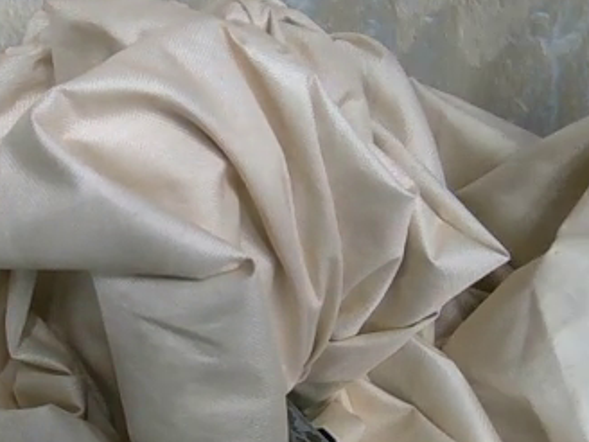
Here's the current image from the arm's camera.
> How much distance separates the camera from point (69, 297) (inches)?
4 inches
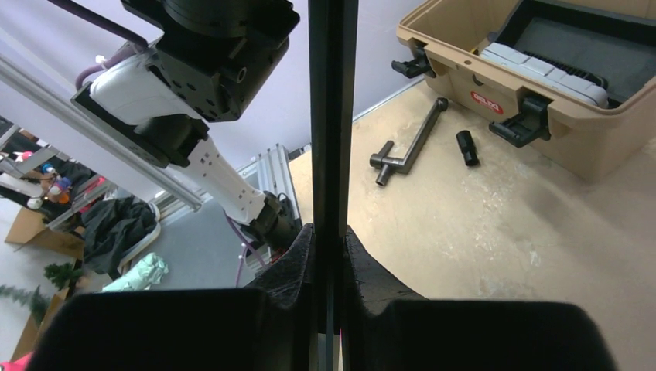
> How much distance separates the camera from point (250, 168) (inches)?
37 inches
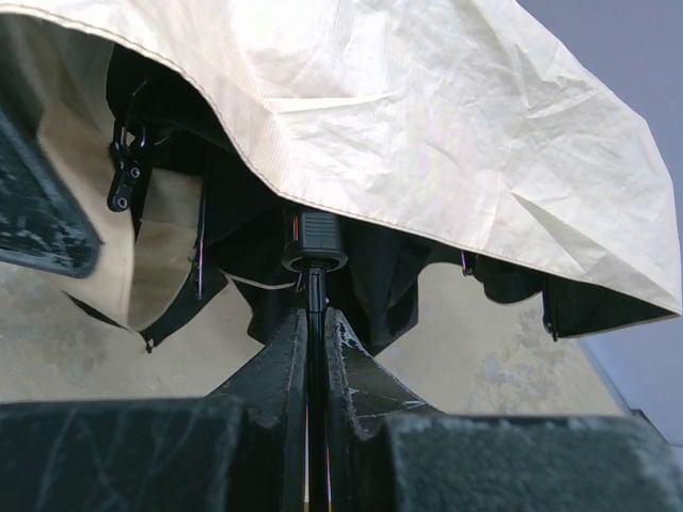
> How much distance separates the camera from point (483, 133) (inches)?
7 inches
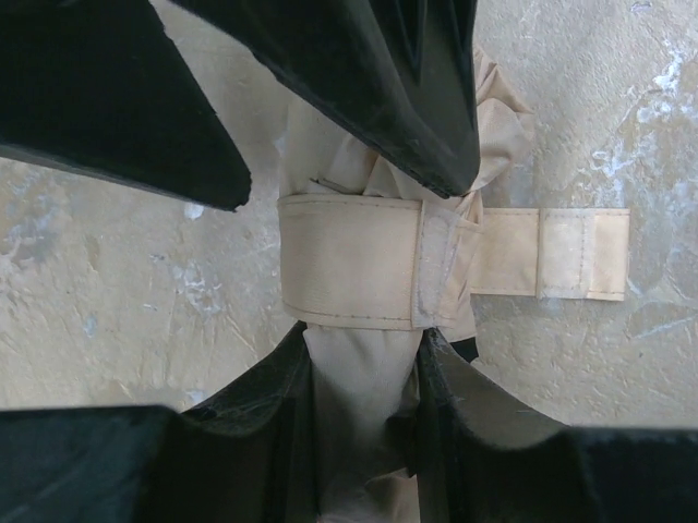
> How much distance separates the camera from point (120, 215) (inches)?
7 inches
